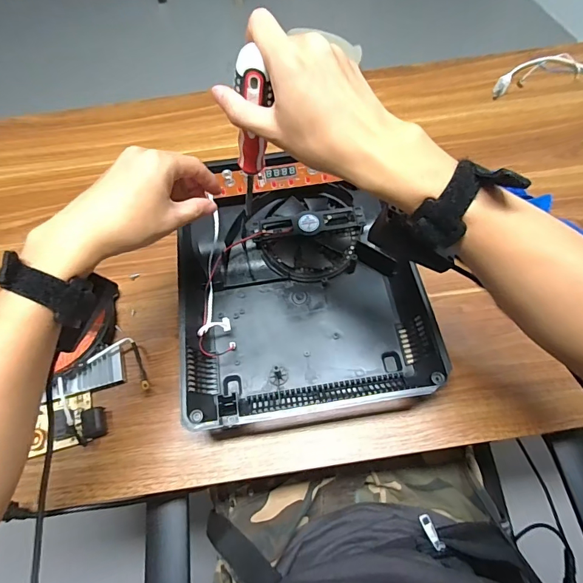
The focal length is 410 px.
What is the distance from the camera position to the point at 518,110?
63.8cm

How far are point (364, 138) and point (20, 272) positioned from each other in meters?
0.251

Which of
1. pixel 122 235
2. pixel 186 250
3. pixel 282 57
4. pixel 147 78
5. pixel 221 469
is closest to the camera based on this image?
pixel 282 57

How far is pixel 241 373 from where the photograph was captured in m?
0.457

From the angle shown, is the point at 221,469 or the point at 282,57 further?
the point at 221,469

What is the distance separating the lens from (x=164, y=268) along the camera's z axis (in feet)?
1.814

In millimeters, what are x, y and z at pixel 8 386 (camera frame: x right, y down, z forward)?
(-187, 63, 268)

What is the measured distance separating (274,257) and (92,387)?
25.7 cm

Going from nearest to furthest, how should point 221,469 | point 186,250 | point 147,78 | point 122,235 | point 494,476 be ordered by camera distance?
point 122,235 < point 221,469 < point 186,250 < point 494,476 < point 147,78

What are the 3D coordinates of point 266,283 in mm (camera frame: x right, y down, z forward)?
(-31, -9, 505)

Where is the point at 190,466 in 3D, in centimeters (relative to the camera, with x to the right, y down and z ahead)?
(-10.8, 18.7, 43.7)

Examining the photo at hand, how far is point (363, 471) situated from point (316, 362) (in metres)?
0.191

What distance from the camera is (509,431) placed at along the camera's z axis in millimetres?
437

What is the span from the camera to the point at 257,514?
1.696 ft

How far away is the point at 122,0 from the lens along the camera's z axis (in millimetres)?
2179

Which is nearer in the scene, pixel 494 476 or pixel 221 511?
pixel 221 511

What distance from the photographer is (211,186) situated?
385mm

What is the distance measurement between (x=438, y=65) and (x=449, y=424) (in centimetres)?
59.9

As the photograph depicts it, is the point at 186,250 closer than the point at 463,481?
Yes

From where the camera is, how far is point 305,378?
45.1cm

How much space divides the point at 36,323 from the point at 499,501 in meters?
0.727

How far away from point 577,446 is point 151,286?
578 mm

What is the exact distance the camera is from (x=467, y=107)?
0.649 meters
